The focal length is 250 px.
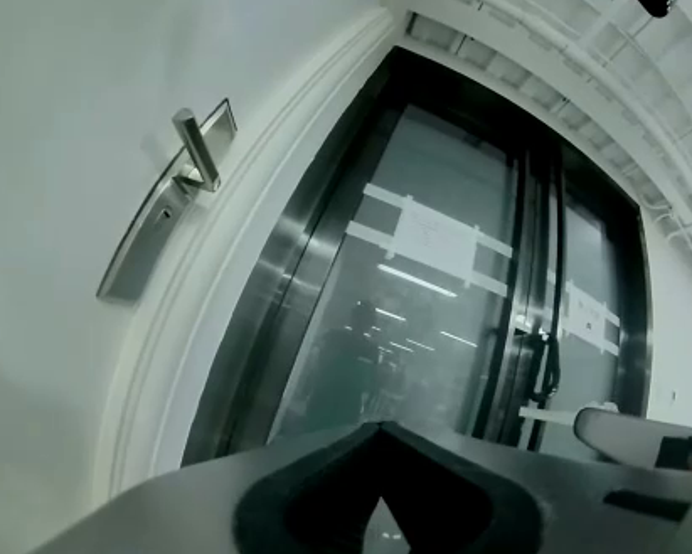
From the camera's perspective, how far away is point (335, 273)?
0.810 metres

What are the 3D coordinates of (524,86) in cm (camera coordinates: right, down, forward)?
(102.0, -117.6, 111.7)

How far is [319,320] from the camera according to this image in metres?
0.759

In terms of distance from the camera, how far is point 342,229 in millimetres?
850

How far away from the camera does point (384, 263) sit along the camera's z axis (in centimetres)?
84.1

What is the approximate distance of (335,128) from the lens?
853 millimetres

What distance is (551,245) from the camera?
3.085 ft

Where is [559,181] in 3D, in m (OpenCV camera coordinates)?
(1.082, -0.526, 1.013)

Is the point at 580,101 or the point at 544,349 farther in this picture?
the point at 580,101

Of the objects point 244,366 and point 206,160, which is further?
point 244,366

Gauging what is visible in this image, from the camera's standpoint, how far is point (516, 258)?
867 millimetres

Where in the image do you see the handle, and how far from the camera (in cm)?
(194, 150), 26.4 cm

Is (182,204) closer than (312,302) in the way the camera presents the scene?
Yes

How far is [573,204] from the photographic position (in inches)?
42.12

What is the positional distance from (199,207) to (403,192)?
75.0 centimetres

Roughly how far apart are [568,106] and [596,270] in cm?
101.6

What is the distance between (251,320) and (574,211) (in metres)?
1.618

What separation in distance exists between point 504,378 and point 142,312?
94.9 cm
